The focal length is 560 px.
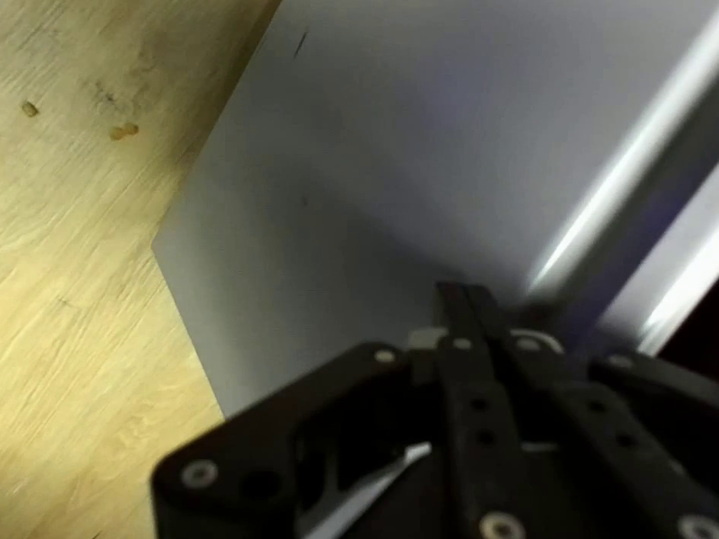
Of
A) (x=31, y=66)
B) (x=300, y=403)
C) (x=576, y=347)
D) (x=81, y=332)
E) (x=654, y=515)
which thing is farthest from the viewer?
(x=81, y=332)

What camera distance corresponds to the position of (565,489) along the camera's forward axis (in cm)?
8.7

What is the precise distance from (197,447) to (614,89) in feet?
0.46

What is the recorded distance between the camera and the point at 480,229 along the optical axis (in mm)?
181

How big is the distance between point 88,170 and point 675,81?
397mm

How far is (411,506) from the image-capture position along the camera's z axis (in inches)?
3.26

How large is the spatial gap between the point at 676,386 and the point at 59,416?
0.54 meters

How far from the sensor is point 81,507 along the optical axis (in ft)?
1.89

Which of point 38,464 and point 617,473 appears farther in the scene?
point 38,464

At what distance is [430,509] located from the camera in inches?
3.23

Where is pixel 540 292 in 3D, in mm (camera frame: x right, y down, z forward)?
(52, 7, 161)

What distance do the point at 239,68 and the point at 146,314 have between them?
232mm

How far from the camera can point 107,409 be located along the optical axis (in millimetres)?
533

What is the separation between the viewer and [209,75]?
42.8 centimetres

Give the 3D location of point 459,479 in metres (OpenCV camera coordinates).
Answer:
(0.014, 0.029, 0.077)

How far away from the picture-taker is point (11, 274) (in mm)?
428

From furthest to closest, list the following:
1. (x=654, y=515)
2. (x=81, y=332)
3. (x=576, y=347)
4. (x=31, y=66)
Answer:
1. (x=81, y=332)
2. (x=31, y=66)
3. (x=576, y=347)
4. (x=654, y=515)

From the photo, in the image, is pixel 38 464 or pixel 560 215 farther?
pixel 38 464

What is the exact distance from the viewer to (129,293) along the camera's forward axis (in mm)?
486

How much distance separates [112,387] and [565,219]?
48.4 centimetres

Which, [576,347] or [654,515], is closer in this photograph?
[654,515]

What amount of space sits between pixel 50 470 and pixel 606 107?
0.58m

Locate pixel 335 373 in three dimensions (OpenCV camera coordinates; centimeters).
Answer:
(-0.5, 2.1, 11.3)
